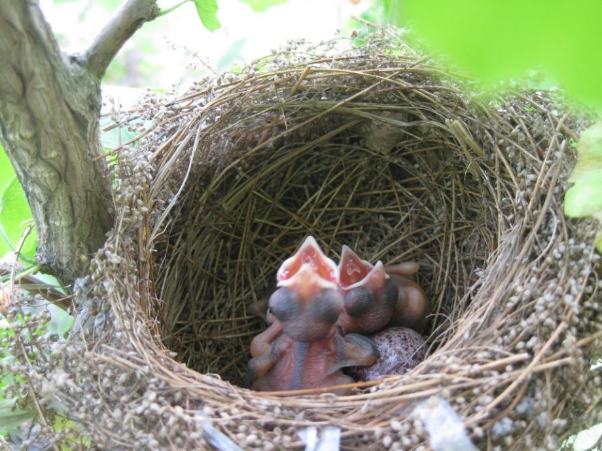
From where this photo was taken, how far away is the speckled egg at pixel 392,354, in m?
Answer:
0.231 m
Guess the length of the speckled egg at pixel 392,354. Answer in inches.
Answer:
0.8 in
